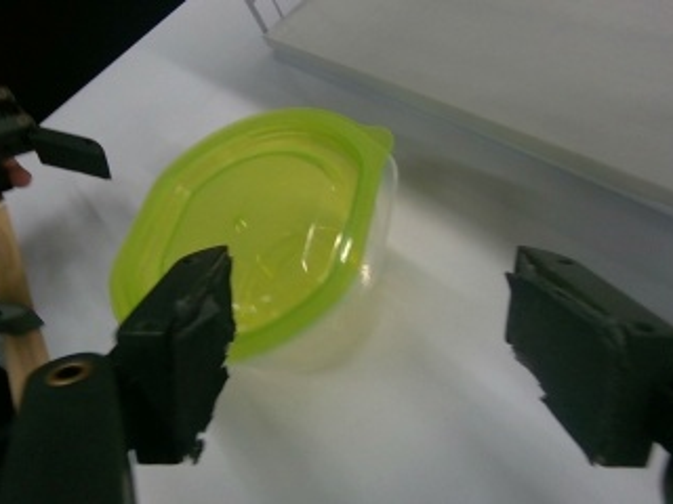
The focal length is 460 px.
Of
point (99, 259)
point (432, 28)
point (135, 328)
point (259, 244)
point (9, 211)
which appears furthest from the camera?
point (9, 211)

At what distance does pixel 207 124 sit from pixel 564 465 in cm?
28.1

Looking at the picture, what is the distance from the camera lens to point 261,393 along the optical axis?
0.193 metres

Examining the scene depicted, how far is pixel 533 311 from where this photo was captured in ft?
0.294

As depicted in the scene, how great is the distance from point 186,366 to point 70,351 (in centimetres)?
21.9

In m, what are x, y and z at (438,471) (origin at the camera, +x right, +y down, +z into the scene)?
(0.034, 0.074, 0.153)

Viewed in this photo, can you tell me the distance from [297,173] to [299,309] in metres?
0.063

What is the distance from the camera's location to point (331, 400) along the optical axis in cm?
18.0

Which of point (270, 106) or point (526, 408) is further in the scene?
point (270, 106)

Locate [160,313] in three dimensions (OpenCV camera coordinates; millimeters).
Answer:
(-28, 10, 73)

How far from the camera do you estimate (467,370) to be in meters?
0.166

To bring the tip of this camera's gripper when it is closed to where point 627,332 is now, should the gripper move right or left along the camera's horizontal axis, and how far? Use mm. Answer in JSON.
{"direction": "right", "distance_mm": 35}

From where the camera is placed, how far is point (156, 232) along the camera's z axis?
179 mm

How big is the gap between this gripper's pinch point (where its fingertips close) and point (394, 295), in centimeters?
8.2

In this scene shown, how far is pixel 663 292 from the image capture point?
0.505 feet

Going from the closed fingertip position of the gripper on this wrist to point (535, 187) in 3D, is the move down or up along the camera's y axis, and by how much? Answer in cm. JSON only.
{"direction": "up", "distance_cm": 3.3}

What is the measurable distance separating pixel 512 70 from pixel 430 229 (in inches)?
3.32

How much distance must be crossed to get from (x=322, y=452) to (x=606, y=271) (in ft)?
0.403

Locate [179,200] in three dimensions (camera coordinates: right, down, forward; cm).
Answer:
(-6.4, -2.1, 18.5)

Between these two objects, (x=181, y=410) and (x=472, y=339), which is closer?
(x=181, y=410)

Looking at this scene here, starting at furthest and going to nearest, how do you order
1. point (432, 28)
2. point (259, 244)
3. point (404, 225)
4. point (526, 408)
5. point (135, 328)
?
point (432, 28) → point (404, 225) → point (259, 244) → point (526, 408) → point (135, 328)

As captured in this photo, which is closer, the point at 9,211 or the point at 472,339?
the point at 472,339

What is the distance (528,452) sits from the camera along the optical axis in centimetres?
14.6

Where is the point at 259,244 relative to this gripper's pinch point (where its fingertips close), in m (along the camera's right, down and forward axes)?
(-0.037, -0.009, 0.061)

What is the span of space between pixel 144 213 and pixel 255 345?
0.084 meters

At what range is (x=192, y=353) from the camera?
0.075 metres

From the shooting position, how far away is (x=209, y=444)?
0.190 meters
